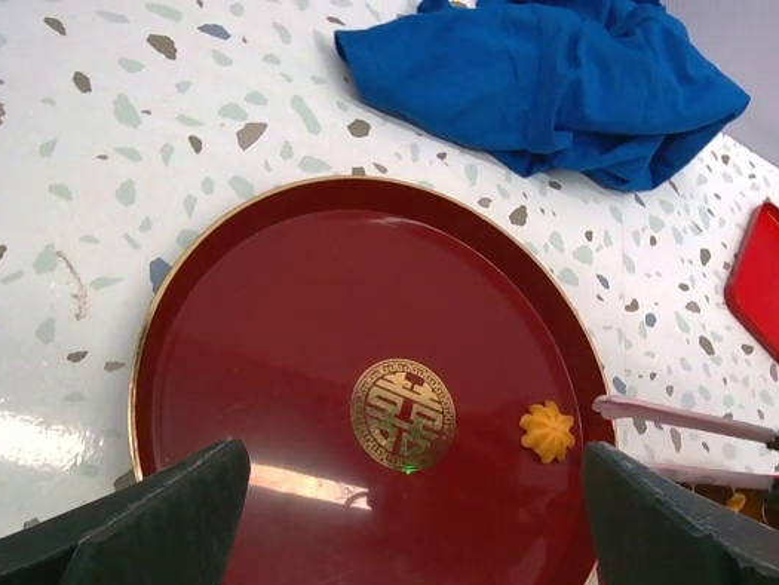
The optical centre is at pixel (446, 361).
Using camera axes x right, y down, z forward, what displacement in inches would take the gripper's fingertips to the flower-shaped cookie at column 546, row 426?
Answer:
(3.0, 0.8, 9.6)
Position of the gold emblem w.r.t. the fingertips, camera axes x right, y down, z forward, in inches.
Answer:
(-0.8, 0.1, 8.2)
